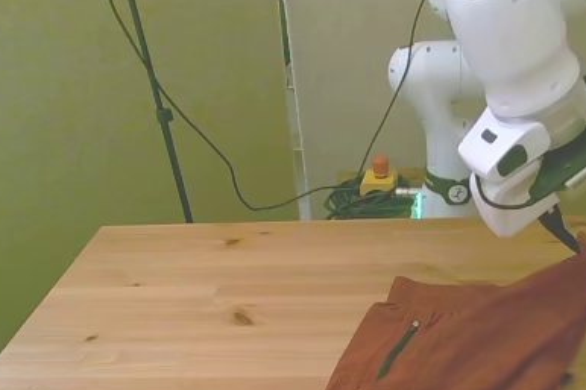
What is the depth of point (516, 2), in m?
0.463
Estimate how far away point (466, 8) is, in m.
0.473
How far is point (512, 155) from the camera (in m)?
0.549
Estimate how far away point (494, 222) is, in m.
0.600
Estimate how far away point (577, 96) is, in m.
0.530
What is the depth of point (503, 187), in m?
0.573
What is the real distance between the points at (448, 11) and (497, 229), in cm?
21.8
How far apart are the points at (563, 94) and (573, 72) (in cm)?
2.1
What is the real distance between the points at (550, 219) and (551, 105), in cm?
15.0
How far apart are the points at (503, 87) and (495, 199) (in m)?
0.110
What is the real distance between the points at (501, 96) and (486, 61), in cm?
4.0
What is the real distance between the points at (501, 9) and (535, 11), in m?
0.028
